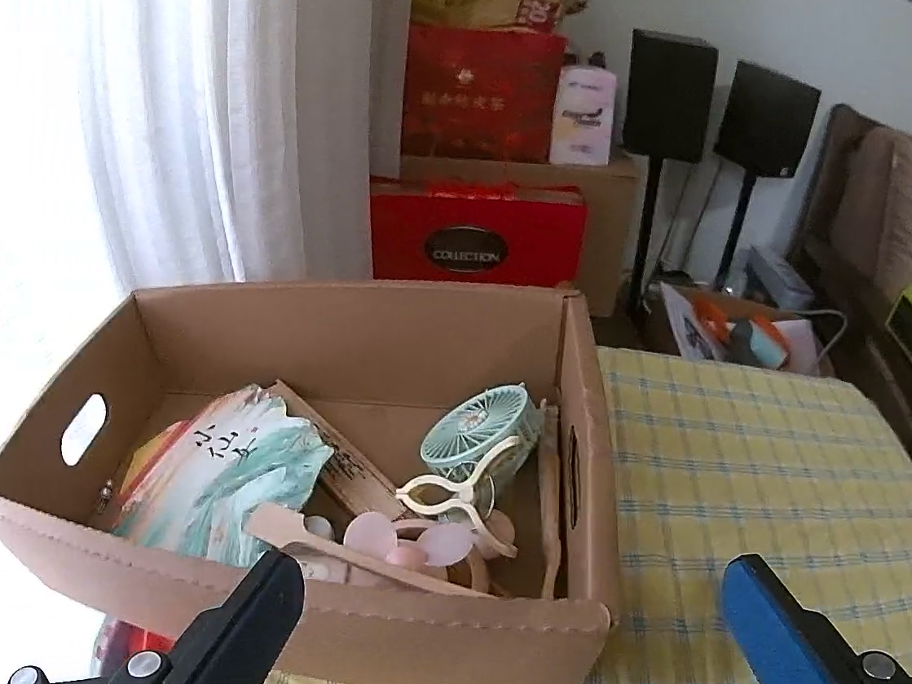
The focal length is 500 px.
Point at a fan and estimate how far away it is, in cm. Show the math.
Location: (504, 412)
Opposite edges: (450, 479), (526, 390)
Apparent size = sqrt((526 - 450)^2 + (479 - 390)^2) = 117 px
Actual size ≈ 7.7 cm
Depth = focal length * actual size / apparent size = 500 * 7.7 / 117 = 32.9 cm
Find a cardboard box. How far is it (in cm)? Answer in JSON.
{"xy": [381, 356], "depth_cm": 37.9}
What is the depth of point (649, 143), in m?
0.739
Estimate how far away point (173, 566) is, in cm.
16.9
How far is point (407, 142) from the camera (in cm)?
65.2
